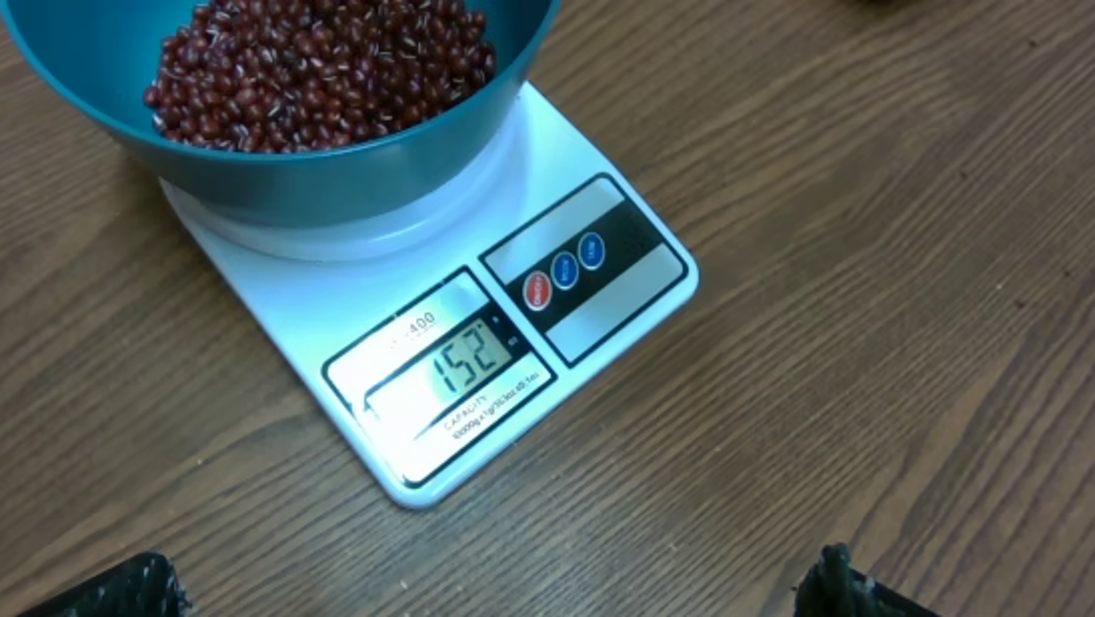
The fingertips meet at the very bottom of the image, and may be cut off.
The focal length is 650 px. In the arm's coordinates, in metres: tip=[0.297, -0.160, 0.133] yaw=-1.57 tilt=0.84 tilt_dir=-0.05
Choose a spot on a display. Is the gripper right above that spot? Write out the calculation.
Display: pixel (467, 359)
Where the gripper would land: (471, 611)
Error right in the picture ≈ -0.005 m
Error up in the picture ≈ 0.086 m
Picture right, in the arm's axes = (cos(yaw), sin(yaw)) = (cos(-1.57), sin(-1.57)) = (0.001, -1.000)
Picture up, in the arm's axes = (-sin(yaw), cos(yaw)) = (1.000, 0.001)
Move = error right * picture right + error up * picture up = -0.005 * (0.001, -1.000) + 0.086 * (1.000, 0.001) = (0.086, 0.005) m
Goal = tip + move = (0.297, -0.160) + (0.086, 0.005) = (0.383, -0.155) m
Distance to move = sqrt(0.086^2 + 0.005^2) = 0.086 m
Lined up (within 0.02 m)? 0.086 >= 0.02, so no
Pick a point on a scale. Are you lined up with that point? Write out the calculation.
Scale: pixel (449, 309)
Where the gripper would land: (471, 611)
Error right in the picture ≈ -0.012 m
Error up in the picture ≈ 0.105 m
Picture right, in the arm's axes = (cos(yaw), sin(yaw)) = (cos(-1.57), sin(-1.57)) = (0.001, -1.000)
Picture up, in the arm's axes = (-sin(yaw), cos(yaw)) = (1.000, 0.001)
Move = error right * picture right + error up * picture up = -0.012 * (0.001, -1.000) + 0.105 * (1.000, 0.001) = (0.105, 0.012) m
Goal = tip + move = (0.297, -0.160) + (0.105, 0.012) = (0.402, -0.148) m
Distance to move = sqrt(0.105^2 + 0.012^2) = 0.106 m
Lined up (within 0.02 m)? 0.106 >= 0.02, so no
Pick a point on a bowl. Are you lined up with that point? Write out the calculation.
Bowl: pixel (89, 41)
Where the gripper would land: (471, 611)
Error right in the picture ≈ -0.131 m
Error up in the picture ≈ 0.169 m
Picture right, in the arm's axes = (cos(yaw), sin(yaw)) = (cos(-1.57), sin(-1.57)) = (0.001, -1.000)
Picture up, in the arm's axes = (-sin(yaw), cos(yaw)) = (1.000, 0.001)
Move = error right * picture right + error up * picture up = -0.131 * (0.001, -1.000) + 0.169 * (1.000, 0.001) = (0.169, 0.131) m
Goal = tip + move = (0.297, -0.160) + (0.169, 0.131) = (0.466, -0.029) m
Distance to move = sqrt(0.169^2 + 0.131^2) = 0.214 m
Lined up (within 0.02 m)? 0.214 >= 0.02, so no
